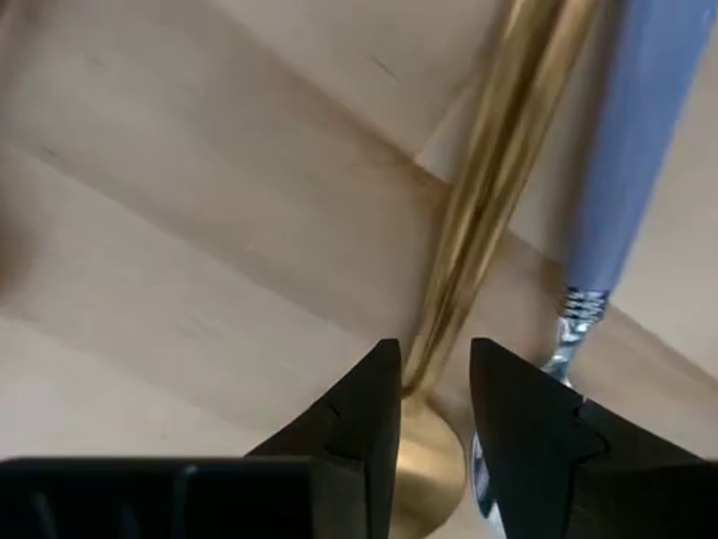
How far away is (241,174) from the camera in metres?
0.103

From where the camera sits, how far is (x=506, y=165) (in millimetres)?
95

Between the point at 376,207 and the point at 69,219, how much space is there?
0.068 metres

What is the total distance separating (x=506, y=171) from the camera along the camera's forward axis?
9.5 centimetres

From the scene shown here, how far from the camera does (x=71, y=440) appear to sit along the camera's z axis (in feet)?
0.477

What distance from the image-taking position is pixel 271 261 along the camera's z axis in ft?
0.369

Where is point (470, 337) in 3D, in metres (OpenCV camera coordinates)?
(0.028, 0.017, 0.118)

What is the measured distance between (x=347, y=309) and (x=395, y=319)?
0.012 m

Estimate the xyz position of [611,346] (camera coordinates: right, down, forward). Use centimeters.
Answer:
(6.3, 1.9, 11.6)

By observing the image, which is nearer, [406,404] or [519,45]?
[519,45]

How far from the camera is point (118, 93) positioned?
0.098 metres

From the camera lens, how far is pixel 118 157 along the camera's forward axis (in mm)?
104

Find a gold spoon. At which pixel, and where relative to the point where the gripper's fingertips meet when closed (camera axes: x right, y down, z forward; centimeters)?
(497, 180), offset (0.9, -3.7, -1.1)

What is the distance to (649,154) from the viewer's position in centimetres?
8.9

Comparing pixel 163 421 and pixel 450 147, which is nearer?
pixel 450 147

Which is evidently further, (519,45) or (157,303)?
(157,303)

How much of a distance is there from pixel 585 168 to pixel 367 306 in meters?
0.057

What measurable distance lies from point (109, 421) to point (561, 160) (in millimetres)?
136
